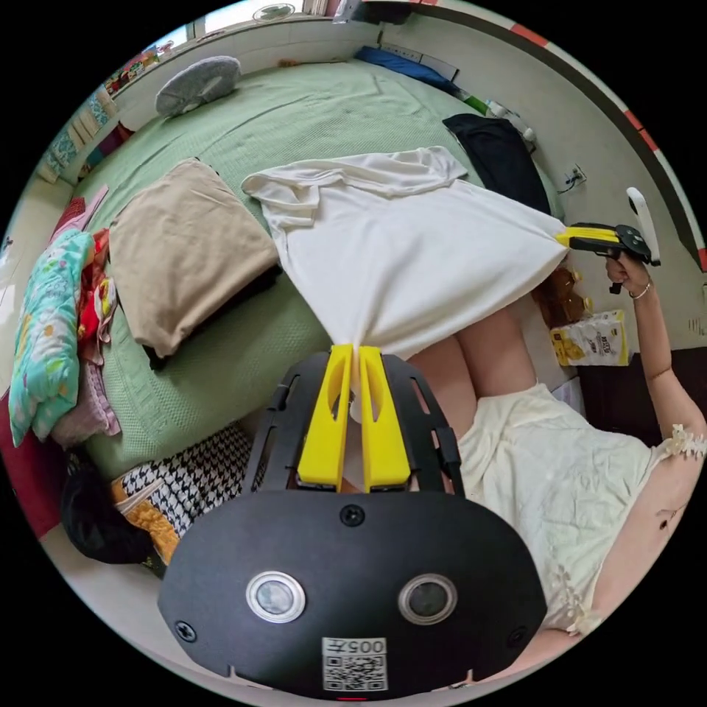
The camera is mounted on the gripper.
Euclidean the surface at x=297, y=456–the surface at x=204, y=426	34.5 cm
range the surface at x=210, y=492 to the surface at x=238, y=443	21.0 cm
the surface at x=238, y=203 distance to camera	23.3 cm
